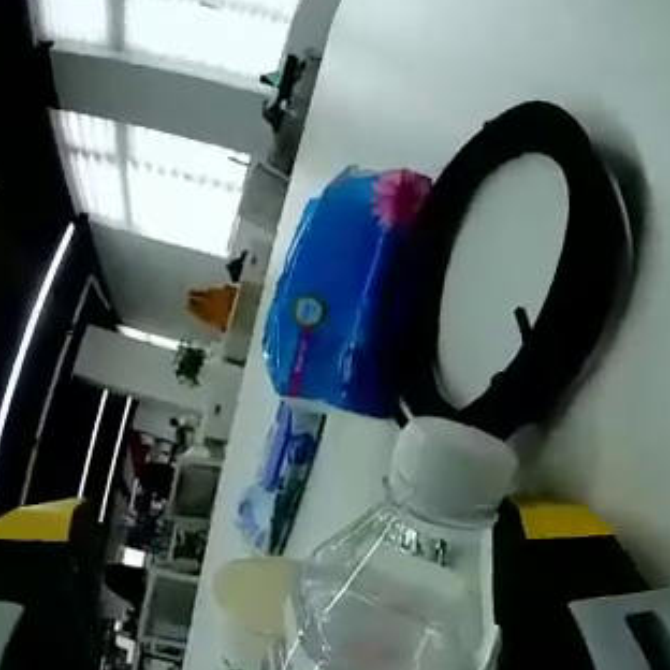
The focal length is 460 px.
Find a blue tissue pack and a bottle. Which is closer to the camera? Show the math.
Blue tissue pack: at (329, 318), depth ≈ 24.2 cm
Bottle: at (387, 623), depth ≈ 9.9 cm
Compare the depths: 9.9 < 24.2
Closer: bottle
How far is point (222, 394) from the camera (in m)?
3.135
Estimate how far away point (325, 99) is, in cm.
102.7
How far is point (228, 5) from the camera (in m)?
2.151
